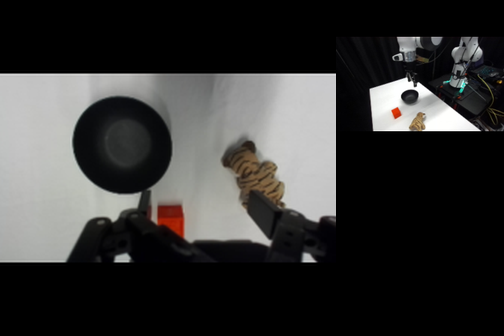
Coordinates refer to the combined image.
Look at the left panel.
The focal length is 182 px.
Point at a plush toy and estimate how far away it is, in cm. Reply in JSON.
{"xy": [255, 176], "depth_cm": 34.0}
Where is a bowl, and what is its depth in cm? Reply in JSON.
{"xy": [122, 144], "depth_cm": 37.6}
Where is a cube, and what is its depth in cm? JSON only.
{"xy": [171, 218], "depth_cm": 37.9}
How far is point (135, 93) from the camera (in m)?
0.354
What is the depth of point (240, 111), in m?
0.367
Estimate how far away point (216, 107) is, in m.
0.363
